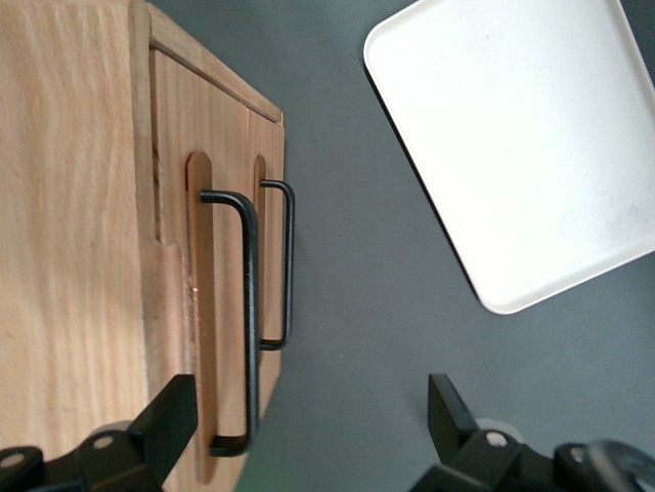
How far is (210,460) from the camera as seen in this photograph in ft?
0.83

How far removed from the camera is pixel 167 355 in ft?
0.66

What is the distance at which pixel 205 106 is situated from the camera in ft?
0.77

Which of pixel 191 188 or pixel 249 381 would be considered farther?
pixel 249 381

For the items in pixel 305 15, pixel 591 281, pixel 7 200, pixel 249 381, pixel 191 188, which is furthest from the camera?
pixel 591 281

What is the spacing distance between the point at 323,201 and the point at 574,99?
315 mm

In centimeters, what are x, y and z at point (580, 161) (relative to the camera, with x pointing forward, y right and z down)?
(46.5, 29.5, -10.1)

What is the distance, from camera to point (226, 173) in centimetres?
27.5

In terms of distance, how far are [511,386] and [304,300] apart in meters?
0.30

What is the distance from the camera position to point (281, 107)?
47.9 cm

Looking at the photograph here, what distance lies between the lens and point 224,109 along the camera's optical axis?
26.6cm

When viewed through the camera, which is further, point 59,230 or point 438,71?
point 438,71

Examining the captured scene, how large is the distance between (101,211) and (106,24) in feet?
0.24

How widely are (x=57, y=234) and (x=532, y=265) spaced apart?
49.3 centimetres

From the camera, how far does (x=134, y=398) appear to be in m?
0.18

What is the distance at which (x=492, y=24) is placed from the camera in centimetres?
44.4

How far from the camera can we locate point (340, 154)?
48.5 cm

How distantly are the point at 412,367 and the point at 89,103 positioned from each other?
18.97 inches

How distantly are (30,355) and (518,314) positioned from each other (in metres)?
0.50

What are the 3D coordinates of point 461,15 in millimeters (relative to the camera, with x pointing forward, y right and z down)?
(445, 146, -262)

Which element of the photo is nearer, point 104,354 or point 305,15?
point 104,354

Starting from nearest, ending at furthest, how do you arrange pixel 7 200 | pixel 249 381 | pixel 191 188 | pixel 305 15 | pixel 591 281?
1. pixel 7 200
2. pixel 191 188
3. pixel 249 381
4. pixel 305 15
5. pixel 591 281

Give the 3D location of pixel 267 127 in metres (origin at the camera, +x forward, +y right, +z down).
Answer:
(0.390, -0.064, -0.117)
